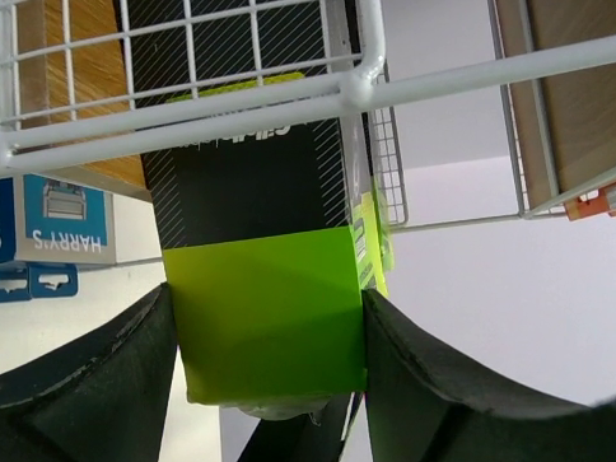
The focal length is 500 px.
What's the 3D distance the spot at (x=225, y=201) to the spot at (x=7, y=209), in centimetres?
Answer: 24.5 centimeters
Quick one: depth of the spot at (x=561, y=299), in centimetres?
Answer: 78.6 centimeters
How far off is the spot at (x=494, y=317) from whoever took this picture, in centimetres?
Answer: 80.0 centimeters
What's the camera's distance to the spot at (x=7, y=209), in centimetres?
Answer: 30.5 centimeters
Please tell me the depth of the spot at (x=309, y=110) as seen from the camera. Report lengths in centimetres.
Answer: 8.8 centimeters
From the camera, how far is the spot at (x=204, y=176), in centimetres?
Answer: 12.7 centimeters
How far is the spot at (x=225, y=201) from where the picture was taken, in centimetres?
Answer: 12.7 centimeters
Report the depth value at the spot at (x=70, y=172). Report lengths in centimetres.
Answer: 11.3 centimeters
